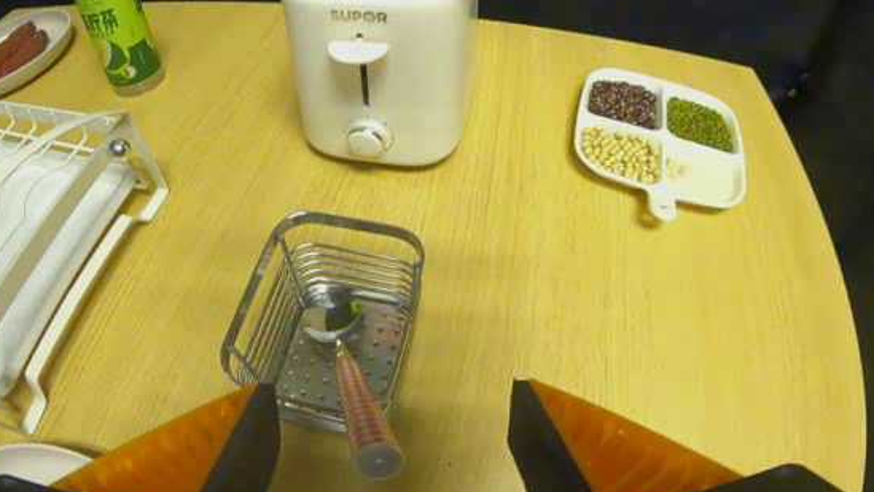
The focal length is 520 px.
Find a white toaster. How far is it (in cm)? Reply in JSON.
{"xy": [382, 16], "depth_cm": 29.1}
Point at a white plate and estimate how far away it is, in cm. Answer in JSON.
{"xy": [50, 16], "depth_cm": 58.0}
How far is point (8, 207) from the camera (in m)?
0.35
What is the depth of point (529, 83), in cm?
46.3
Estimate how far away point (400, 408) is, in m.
0.26
